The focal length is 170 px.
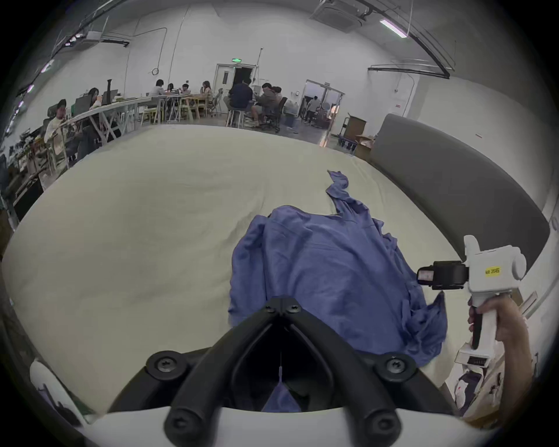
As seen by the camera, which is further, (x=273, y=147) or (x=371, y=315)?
(x=273, y=147)

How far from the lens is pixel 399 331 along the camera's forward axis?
0.21 m

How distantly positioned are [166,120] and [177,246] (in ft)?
17.40

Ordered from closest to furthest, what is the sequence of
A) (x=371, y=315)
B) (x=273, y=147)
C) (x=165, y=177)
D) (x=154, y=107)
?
(x=371, y=315) < (x=165, y=177) < (x=273, y=147) < (x=154, y=107)

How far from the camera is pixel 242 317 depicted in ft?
0.66

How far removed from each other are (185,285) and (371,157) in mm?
1588

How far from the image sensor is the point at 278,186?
507mm

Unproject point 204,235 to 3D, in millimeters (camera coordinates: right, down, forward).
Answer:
(-144, 23, 296)

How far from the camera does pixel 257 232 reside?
0.31 metres

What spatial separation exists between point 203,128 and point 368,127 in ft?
26.81

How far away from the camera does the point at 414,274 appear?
1.045ft

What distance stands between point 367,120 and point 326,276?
862.7cm

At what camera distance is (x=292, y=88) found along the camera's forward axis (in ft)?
16.76

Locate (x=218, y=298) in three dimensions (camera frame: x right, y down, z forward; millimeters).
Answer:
(-88, 108, 215)

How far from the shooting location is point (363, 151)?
13.182 feet

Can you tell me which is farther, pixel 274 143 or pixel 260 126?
pixel 260 126

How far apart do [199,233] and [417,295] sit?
48.8 cm

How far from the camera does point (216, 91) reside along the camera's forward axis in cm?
477.0

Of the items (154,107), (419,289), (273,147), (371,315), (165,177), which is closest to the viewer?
(371,315)

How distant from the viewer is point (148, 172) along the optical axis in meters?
0.42

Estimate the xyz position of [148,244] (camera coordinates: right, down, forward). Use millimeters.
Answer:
(-245, 38, 245)

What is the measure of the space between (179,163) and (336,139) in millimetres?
6783

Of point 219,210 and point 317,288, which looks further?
point 219,210
